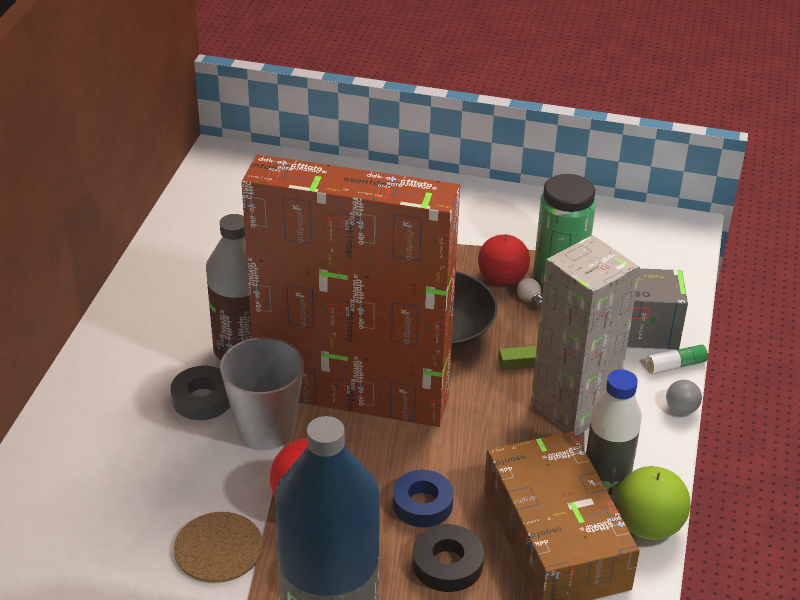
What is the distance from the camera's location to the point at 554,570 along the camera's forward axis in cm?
134.0

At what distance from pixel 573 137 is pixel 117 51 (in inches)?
23.84

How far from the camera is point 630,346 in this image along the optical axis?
1.677 metres

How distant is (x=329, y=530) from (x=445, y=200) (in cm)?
39.3

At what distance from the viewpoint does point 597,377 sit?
4.998 feet

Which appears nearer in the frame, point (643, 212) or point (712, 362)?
point (643, 212)

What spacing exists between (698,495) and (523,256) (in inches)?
44.21

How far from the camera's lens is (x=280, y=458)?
1439 mm

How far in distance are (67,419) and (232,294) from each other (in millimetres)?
234

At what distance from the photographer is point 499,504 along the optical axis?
1.452 metres

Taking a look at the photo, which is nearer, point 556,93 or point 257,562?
point 257,562

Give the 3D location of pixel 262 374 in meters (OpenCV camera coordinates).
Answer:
(-0.152, 0.083, 1.556)

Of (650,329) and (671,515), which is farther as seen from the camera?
(650,329)

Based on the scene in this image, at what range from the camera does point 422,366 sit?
1517 mm

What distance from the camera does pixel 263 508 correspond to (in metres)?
1.475

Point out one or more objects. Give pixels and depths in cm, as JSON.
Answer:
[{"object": "cup", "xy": [263, 373], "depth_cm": 155.6}]

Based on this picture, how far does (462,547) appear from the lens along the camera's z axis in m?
1.416

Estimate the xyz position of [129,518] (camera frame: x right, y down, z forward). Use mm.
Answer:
(-281, 227, 1462)
